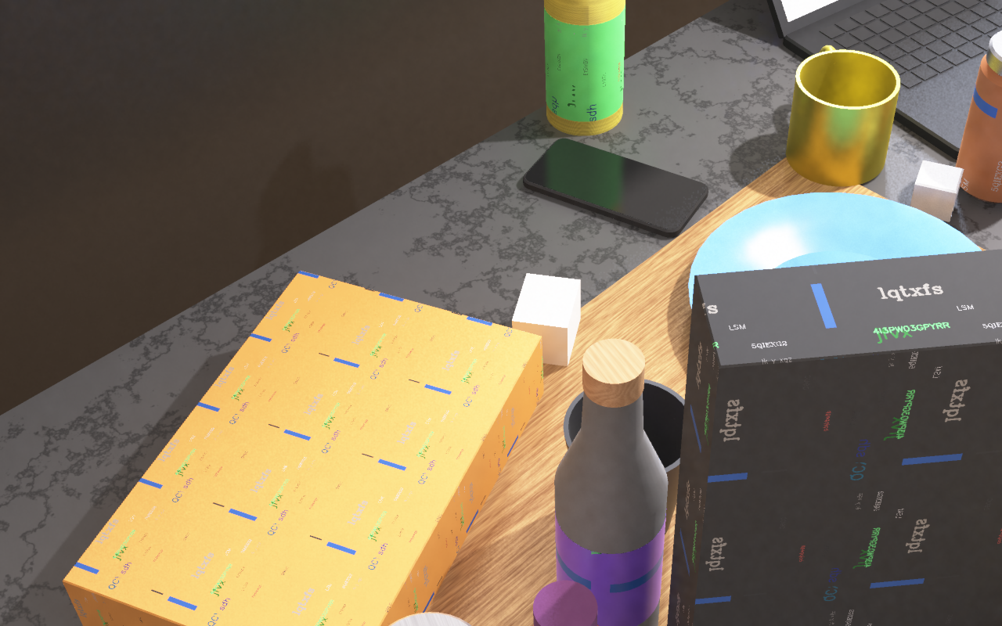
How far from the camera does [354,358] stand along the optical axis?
2.971 feet

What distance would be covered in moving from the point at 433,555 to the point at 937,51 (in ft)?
2.277

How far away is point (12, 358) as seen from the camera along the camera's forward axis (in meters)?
1.143

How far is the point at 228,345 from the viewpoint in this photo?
1005 millimetres

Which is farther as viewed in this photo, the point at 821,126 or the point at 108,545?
the point at 821,126

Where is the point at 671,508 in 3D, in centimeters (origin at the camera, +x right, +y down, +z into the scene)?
(10.4, 12.0, 83.7)

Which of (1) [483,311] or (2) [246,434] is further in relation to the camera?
(1) [483,311]

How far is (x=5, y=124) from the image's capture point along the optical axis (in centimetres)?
102.3

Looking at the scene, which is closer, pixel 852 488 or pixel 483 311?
pixel 852 488

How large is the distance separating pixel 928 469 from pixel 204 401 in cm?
47.3

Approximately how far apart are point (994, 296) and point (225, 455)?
1.577ft

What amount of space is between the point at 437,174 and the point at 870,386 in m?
0.628

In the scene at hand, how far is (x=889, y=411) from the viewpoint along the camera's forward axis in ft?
1.883

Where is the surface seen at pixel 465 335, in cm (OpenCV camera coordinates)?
(-2.4, 1.5, 91.7)

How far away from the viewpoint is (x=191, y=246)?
1213 mm

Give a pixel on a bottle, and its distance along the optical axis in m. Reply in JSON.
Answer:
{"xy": [613, 493], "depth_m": 0.692}

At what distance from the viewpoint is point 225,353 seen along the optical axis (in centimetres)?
100.0

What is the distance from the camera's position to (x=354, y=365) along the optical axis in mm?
902

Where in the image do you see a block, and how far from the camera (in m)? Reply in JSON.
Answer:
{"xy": [549, 314], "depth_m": 0.954}
